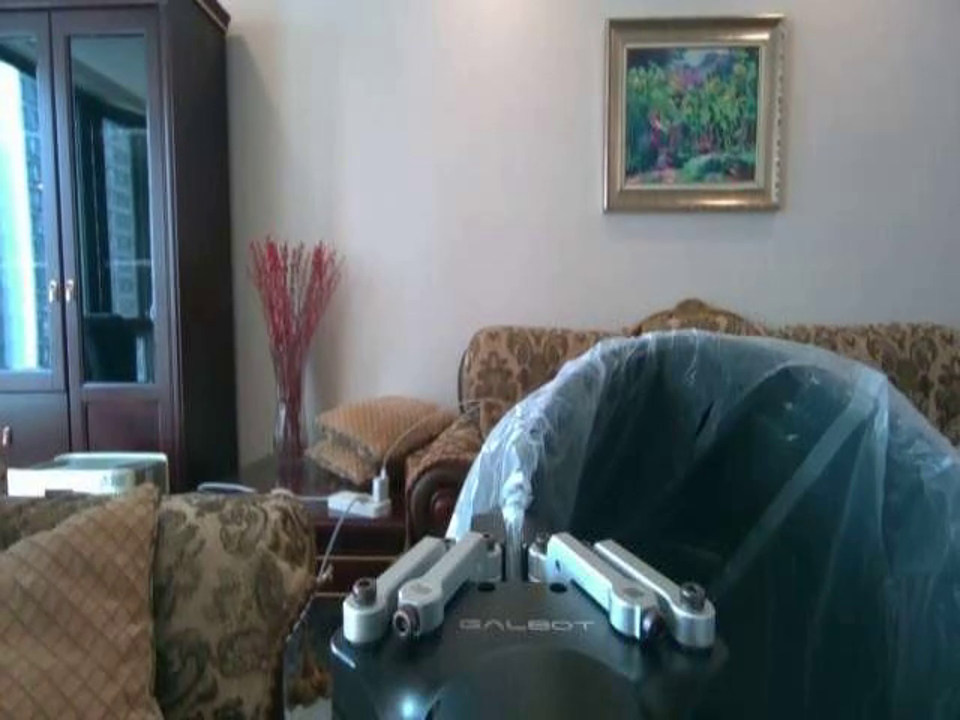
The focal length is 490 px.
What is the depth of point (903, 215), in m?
2.258
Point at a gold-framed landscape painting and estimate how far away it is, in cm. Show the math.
Location: (695, 83)
Edges: (606, 113), (783, 113)
Span in pixels = 783 - 606 = 177 px
Physical span: about 81.9 cm
Depth = focal length * physical span / span in pixels = 490 * 81.9 / 177 = 226.7 cm
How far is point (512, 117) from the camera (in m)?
2.333
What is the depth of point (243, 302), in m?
2.401
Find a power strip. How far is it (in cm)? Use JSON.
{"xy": [348, 503], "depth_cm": 157.8}
